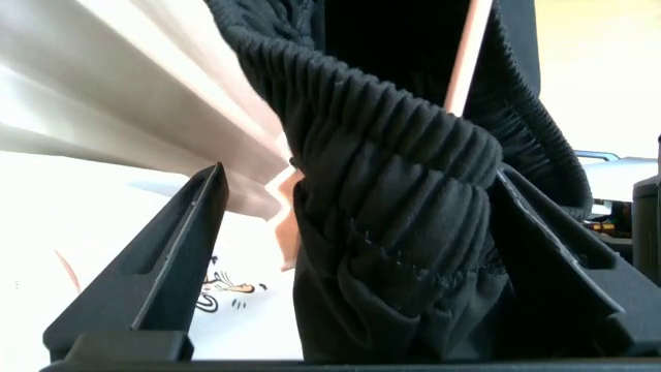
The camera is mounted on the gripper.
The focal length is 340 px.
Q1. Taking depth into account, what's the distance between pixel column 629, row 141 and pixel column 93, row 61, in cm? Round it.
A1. 144 cm

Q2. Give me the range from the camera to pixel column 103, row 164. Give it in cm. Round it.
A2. 51 cm

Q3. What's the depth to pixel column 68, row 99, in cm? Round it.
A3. 53 cm

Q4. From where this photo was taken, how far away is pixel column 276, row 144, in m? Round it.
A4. 1.22 m

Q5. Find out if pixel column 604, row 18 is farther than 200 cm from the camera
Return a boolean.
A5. False

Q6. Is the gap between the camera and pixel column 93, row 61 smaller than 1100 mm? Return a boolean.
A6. True

